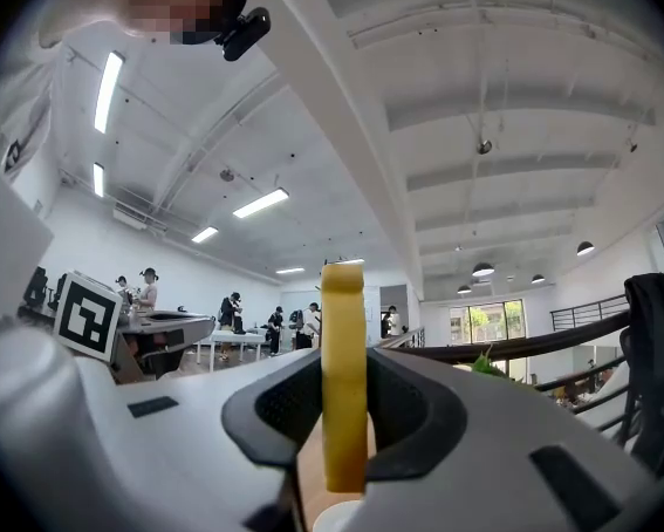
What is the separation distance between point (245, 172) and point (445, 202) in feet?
14.471

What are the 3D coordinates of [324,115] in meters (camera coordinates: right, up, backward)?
(-0.051, 0.821, -0.798)

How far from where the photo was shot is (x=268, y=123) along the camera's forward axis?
2.154 meters

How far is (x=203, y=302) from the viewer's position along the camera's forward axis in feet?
16.752

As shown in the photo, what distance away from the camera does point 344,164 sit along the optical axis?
1120mm

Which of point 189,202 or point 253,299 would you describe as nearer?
point 189,202

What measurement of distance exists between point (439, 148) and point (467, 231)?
9.549ft

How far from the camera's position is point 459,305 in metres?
5.247

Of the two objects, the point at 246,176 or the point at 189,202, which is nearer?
the point at 246,176

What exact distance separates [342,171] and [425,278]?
203.00 inches

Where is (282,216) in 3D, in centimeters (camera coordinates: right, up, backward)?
(-131.5, 131.8, -456.3)

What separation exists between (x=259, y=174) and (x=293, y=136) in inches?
44.49

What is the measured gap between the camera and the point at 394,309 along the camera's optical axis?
551.2 centimetres

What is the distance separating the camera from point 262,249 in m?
6.536

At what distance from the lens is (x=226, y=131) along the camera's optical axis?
2.031m

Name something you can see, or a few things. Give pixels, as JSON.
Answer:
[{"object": "slice", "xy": [344, 376]}]

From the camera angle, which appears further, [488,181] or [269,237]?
[269,237]

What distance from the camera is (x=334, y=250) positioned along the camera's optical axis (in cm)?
645.4
